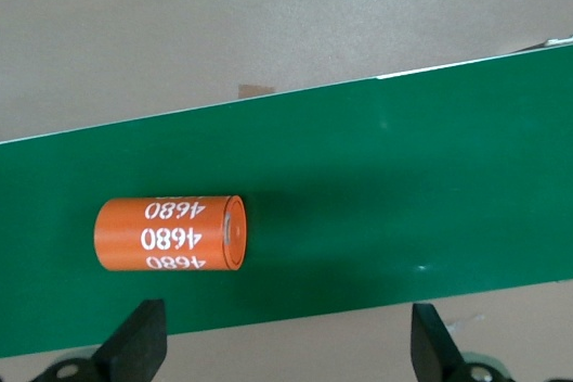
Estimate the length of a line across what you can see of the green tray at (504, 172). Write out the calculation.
Physical span: about 14.6 cm
Edge pixels: (303, 91), (333, 311)
Apparent span = sqrt((333 - 303)^2 + (311 - 91)^2) = 222 px
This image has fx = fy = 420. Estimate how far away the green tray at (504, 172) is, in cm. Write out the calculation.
Distance = focal length * physical span / apparent span = 420 * 14.6 / 222 = 27.6 cm
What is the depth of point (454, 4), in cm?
31.6
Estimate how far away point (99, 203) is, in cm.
27.9
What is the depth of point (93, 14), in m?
0.33
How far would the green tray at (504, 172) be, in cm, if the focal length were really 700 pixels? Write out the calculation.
Distance = focal length * physical span / apparent span = 700 * 14.6 / 222 = 46.0 cm
